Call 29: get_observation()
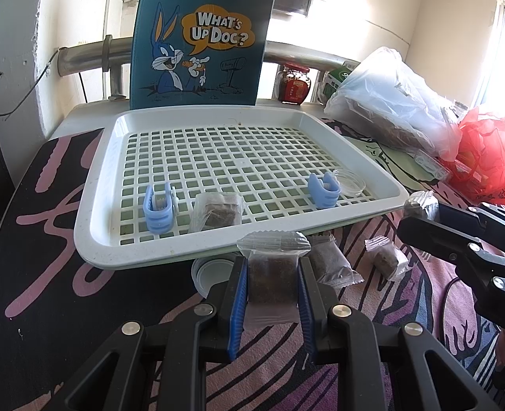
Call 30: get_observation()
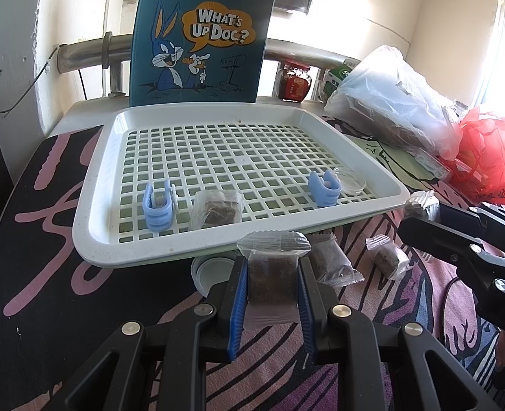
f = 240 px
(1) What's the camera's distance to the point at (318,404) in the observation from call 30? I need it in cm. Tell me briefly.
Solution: About 10.2 cm from the camera.
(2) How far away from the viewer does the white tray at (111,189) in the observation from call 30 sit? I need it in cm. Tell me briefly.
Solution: Depth: 19.5 cm.
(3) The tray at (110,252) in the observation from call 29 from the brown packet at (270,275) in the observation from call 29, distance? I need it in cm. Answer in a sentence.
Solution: It comes to 9.4 cm.
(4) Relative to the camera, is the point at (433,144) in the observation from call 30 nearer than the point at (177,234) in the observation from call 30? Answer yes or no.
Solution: no
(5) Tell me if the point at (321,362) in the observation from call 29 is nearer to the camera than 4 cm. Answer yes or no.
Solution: no
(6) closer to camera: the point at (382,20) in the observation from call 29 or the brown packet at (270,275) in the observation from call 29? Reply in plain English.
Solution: The brown packet at (270,275) in the observation from call 29, I think.
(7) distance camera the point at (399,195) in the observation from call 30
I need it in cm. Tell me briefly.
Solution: Estimated at 22.1 cm.
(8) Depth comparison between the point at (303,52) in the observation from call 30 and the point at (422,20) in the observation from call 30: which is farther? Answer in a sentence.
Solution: The point at (422,20) in the observation from call 30 is deeper.
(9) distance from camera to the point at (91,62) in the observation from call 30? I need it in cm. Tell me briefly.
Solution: Around 34.8 cm.
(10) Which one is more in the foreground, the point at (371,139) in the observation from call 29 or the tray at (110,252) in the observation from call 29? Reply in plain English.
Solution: The tray at (110,252) in the observation from call 29, I think.
